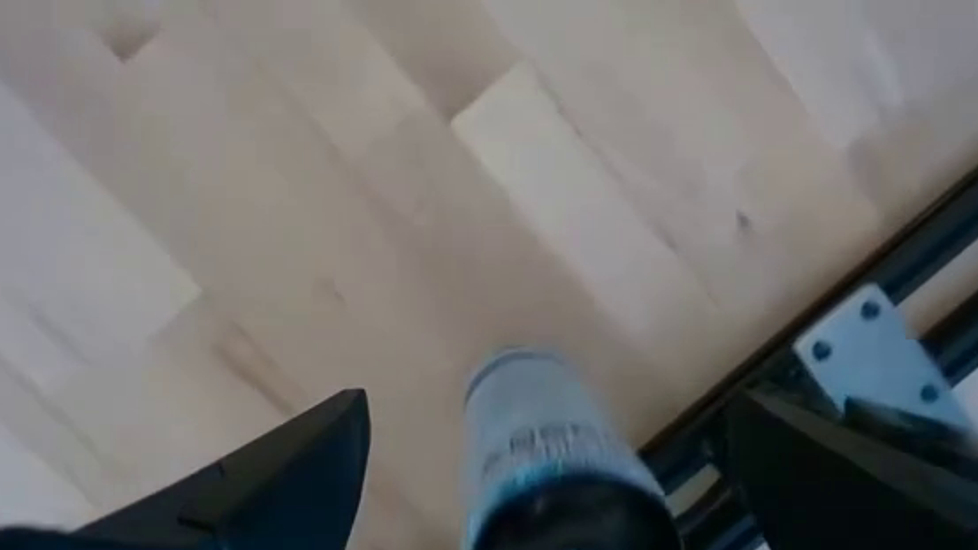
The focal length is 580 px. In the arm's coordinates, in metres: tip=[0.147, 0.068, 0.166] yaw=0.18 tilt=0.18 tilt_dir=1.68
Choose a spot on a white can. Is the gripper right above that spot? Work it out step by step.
White can: at (550, 490)
Going straight down, the gripper lands at: (529, 294)
Offset right in the image ≈ -0.001 m
Offset up in the image ≈ -0.028 m
Image right, in the arm's axes = (cos(yaw), sin(yaw)) = (cos(0.18), sin(0.18)) = (0.984, 0.179)
Image up, in the arm's axes = (-sin(yaw), cos(yaw)) = (-0.179, 0.984)
Move = offset right × image right + offset up × image up = -0.001 × (0.984, 0.179) + (-0.028) × (-0.179, 0.984) = (0.004, -0.028) m
Target = tip + move = (0.147, 0.068) + (0.004, -0.028) = (0.151, 0.040) m
Length of the move = √(0.004² + (-0.028)²) = 0.028 m
Lined up (within 0.02 m)? 0.028 ≥ 0.02, so no
